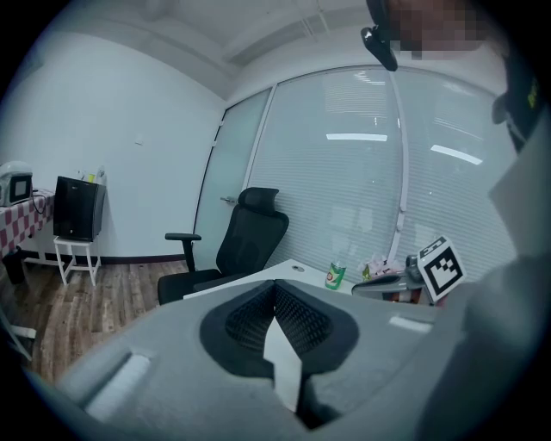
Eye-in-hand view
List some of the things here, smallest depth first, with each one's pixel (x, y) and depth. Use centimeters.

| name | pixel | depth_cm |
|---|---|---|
| green can | [334, 277] | 47.2 |
| black office chair | [256, 229] | 82.5 |

